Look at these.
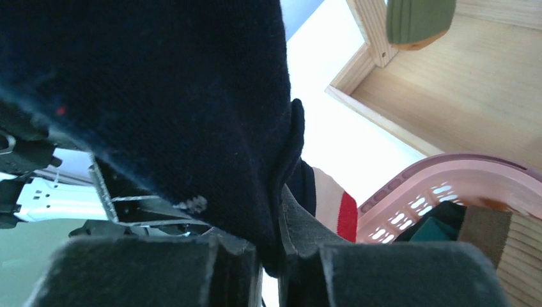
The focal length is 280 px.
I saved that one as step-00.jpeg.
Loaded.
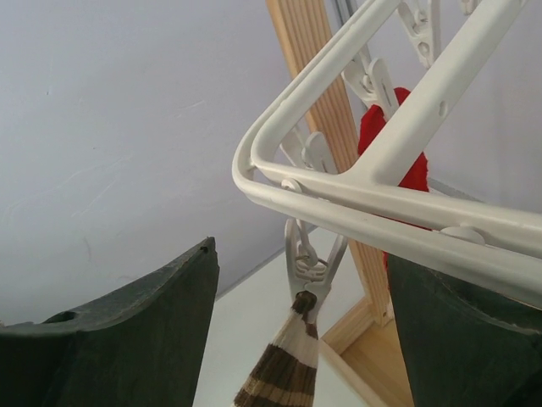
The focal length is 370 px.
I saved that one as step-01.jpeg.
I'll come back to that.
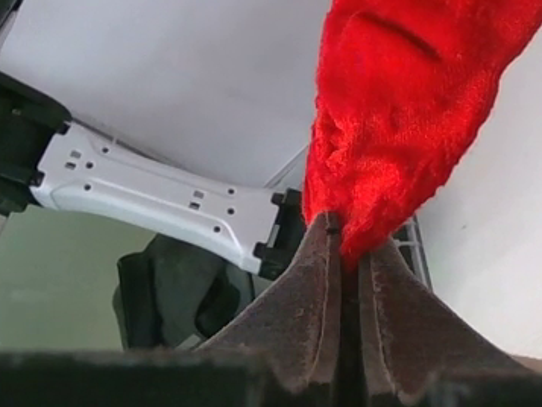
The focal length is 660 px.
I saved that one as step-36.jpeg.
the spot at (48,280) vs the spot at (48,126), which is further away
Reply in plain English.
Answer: The spot at (48,280) lies farther out.
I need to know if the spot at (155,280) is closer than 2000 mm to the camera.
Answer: Yes
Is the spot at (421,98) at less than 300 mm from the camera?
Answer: Yes
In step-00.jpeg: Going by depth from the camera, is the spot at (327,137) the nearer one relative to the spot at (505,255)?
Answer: No
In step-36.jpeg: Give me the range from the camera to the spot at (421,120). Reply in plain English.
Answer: Approximately 120 mm.
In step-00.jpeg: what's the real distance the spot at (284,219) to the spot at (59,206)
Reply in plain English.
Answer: roughly 494 mm
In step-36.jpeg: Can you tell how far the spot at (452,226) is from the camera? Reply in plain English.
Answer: Roughly 601 mm.
